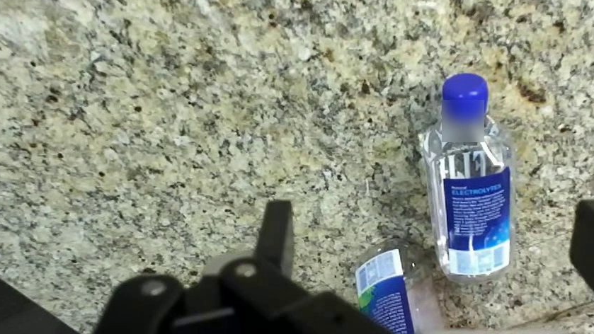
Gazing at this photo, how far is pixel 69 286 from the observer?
1.737 feet

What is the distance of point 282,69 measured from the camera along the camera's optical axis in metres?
0.380

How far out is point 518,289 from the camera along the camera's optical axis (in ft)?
1.515

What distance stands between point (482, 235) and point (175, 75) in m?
0.258

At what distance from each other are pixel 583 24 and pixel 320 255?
0.297 m

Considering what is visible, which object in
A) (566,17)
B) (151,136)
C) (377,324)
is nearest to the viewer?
(377,324)

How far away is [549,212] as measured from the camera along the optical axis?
460 millimetres

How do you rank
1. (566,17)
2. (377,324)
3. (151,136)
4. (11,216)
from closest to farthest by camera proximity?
(377,324)
(566,17)
(151,136)
(11,216)

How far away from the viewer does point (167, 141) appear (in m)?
0.420

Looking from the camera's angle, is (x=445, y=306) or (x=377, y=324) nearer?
(x=377, y=324)

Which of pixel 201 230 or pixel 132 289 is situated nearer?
pixel 132 289

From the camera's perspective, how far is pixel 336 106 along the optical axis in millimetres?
397

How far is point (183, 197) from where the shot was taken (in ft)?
1.494

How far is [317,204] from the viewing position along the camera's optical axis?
0.459 metres

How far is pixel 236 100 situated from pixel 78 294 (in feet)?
0.932

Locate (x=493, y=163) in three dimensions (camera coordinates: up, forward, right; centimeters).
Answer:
(0.2, 35.1, 13.6)

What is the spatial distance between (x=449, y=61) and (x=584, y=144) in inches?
5.76

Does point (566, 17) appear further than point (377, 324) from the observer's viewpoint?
Yes

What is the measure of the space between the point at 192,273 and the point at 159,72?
0.216 m

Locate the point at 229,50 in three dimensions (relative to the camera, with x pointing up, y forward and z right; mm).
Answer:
(82, 372, -47)

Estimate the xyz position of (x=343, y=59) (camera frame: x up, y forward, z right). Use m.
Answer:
(0.077, 0.374, 0.034)

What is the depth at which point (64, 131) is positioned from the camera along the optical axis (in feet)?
1.367

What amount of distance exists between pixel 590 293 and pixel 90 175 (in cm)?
43.1
